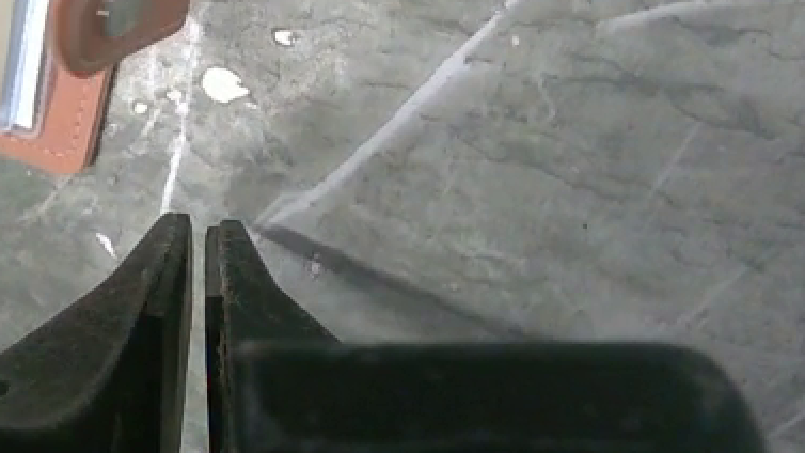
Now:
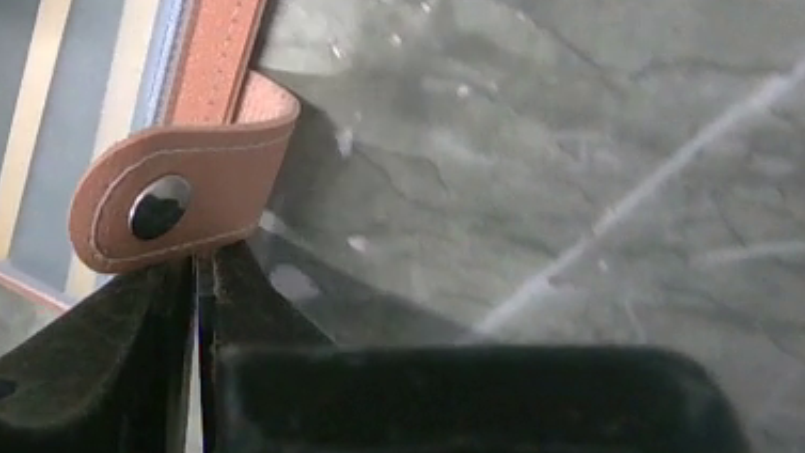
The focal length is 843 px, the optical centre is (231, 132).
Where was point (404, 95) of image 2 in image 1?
out of view
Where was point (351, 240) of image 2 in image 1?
[276, 35]
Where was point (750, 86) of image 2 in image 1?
out of view
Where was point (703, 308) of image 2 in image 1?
[609, 76]
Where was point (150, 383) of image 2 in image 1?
on the gripper
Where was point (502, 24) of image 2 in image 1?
out of view
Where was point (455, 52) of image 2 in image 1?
out of view
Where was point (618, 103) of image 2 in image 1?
out of view
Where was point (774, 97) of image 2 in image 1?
out of view
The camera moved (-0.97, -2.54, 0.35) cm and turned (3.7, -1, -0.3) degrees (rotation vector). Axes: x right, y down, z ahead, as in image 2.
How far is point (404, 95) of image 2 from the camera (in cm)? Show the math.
Match in image 1: out of view, so can't triangulate
Depth ≈ 13.1 cm
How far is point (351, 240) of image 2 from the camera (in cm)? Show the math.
Match in image 1: (276, 35)
Lens distortion: small
Corrected for the turn = (276, 35) rotated by (-3.7, 1, 0.3) degrees = (291, 90)
Shift in y = 90 - 240 = -150 px
Pixels from centre = 90 - 132 = -42 px
Depth = (focal length × move down - pixels from centre × move ahead) / shift = (843 × (-2.54) - (-42) × 0.35) / (-150) = (-2141.22 - (-14.7)) / (-150) = -2126.52 / (-150) = 14.2 cm
